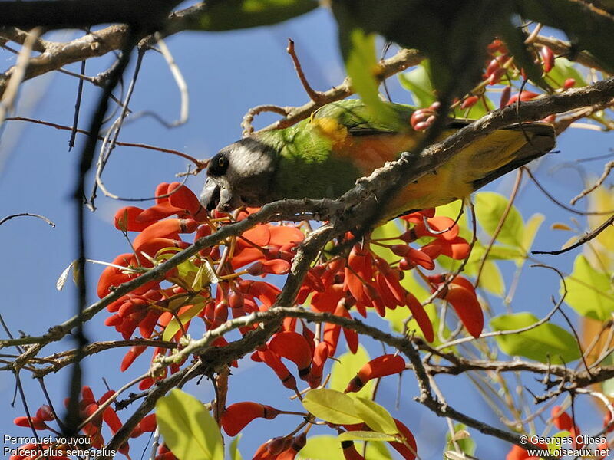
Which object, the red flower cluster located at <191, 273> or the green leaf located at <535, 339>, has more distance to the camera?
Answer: green leaf
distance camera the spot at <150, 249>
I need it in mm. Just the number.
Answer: 509
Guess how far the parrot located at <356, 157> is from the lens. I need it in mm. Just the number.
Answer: 641
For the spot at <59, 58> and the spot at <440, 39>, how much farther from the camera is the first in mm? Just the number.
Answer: 179
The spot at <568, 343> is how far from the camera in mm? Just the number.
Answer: 593
